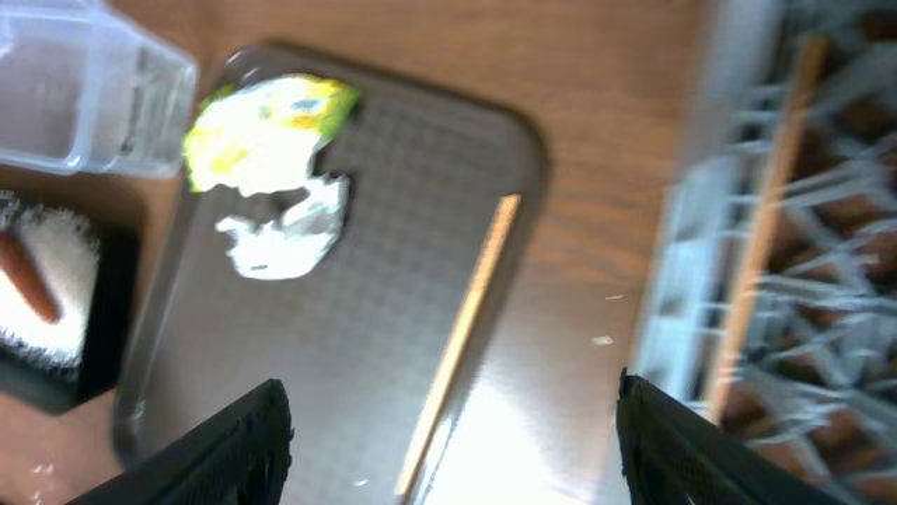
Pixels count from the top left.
### How far must the end effector move forward until its tips are level with the black tray at 341,331 (cm)? Number only.
23.5

### How big is the sideways gap from the hand to the black tray at 341,331, and which way (cm)? Number only. Positive means left.
8.5

